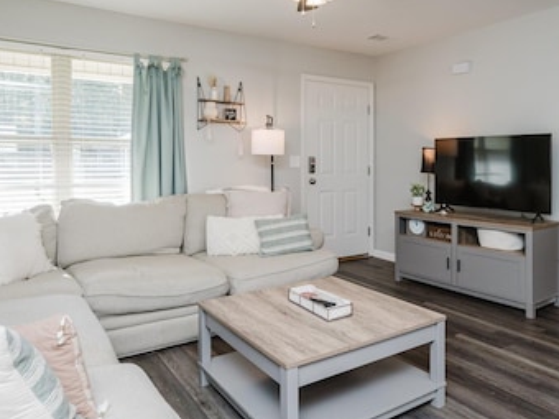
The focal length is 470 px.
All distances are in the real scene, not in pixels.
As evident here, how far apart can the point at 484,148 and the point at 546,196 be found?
2.27ft

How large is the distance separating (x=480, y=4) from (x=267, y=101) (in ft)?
7.18

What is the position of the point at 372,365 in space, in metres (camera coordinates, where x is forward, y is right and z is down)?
(2.49, 0.50, 0.83)

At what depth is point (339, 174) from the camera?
214 inches

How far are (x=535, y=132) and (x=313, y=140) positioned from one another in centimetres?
224

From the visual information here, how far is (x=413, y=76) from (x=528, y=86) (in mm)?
1394

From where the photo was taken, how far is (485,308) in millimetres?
3717

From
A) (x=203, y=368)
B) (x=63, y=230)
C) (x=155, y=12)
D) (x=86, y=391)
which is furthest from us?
(x=155, y=12)

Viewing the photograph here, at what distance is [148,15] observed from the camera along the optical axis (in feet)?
13.5

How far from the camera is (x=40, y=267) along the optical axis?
118 inches

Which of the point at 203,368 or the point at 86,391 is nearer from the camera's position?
the point at 86,391

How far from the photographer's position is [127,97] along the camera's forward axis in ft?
13.8

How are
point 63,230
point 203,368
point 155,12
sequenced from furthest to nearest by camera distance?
point 155,12 > point 63,230 > point 203,368

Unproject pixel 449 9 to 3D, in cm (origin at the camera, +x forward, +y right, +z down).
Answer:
(378, 142, -167)

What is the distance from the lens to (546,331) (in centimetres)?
319

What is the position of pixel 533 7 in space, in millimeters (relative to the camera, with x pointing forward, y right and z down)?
(3709, 2103, -1673)

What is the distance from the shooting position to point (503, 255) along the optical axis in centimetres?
361

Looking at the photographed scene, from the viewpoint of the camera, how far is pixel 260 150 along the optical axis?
176 inches

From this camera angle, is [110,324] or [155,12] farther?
[155,12]

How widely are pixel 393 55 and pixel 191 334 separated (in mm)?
3927

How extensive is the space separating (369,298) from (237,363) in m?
0.78

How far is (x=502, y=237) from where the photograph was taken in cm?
369
